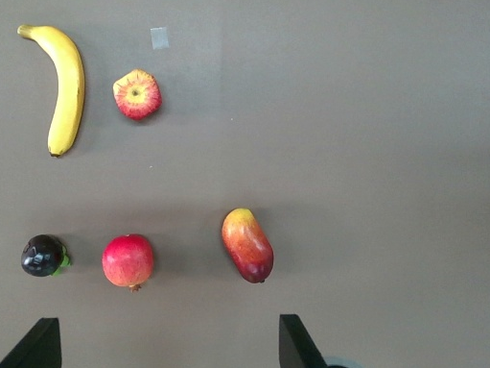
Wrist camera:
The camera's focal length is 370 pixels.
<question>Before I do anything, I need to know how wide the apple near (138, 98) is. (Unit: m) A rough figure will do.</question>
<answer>0.06 meters</answer>
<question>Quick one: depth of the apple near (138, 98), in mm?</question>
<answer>515 millimeters</answer>
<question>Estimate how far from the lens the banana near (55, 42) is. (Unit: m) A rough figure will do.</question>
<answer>0.52 meters</answer>
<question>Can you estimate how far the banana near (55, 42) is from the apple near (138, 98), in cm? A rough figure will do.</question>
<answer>14 centimeters</answer>
